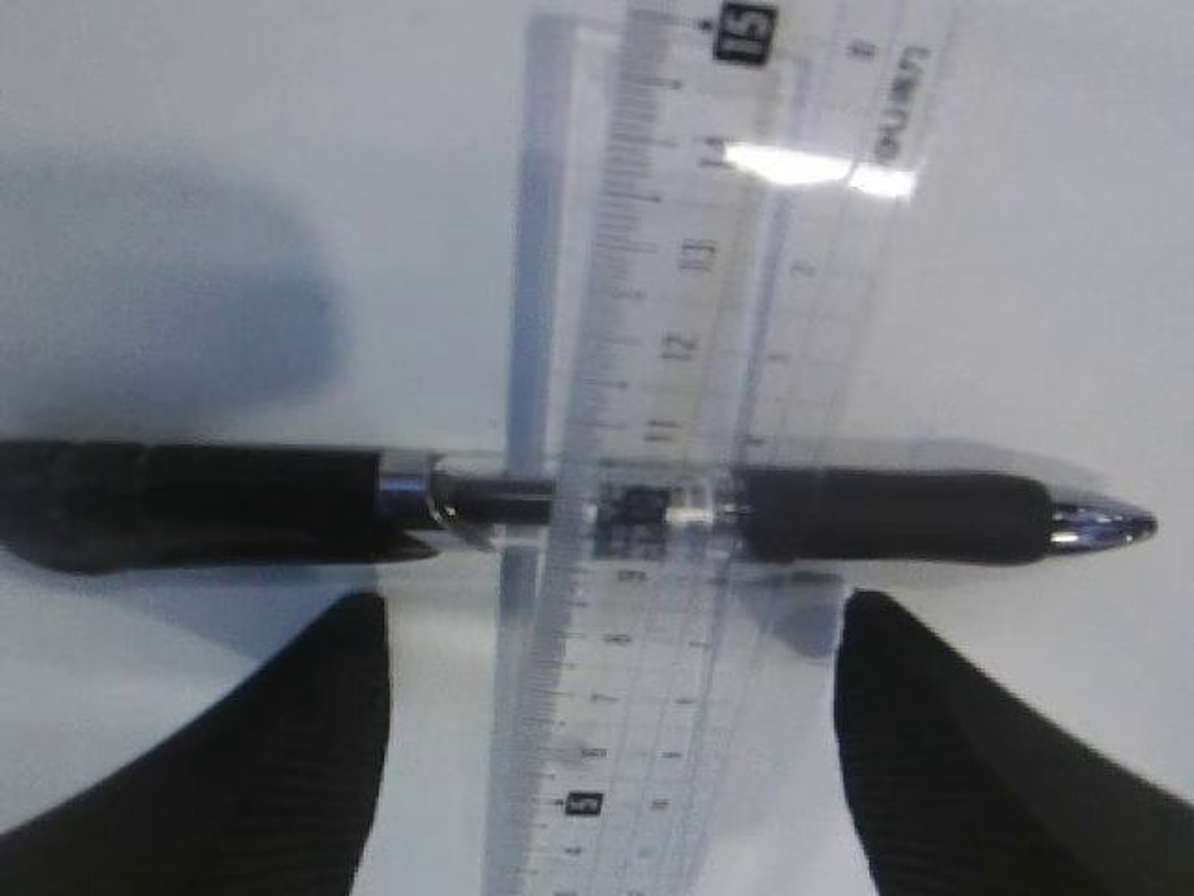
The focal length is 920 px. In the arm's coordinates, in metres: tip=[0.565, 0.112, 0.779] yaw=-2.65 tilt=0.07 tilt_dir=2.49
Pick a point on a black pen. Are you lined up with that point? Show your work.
Black pen: pixel (877, 518)
Going straight down, the gripper lands at: (614, 657)
Offset right in the picture ≈ 0.032 m
Offset up in the picture ≈ 0.021 m
Picture right, in the arm's axes = (cos(yaw), sin(yaw)) = (cos(-2.65), sin(-2.65)) = (-0.882, -0.472)
Picture up, in the arm's axes = (-sin(yaw), cos(yaw)) = (0.472, -0.882)
Move = offset right × picture right + offset up × picture up = 0.032 × (-0.882, -0.472) + 0.021 × (0.472, -0.882) = (-0.018, -0.034) m
New position = tip + move = (0.565, 0.112) + (-0.018, -0.034) = (0.547, 0.078) m
Length of the move = √((-0.018)² + (-0.034)²) = 0.038 m
Lined up (within 0.02 m)? 0.038 ≥ 0.02, so no
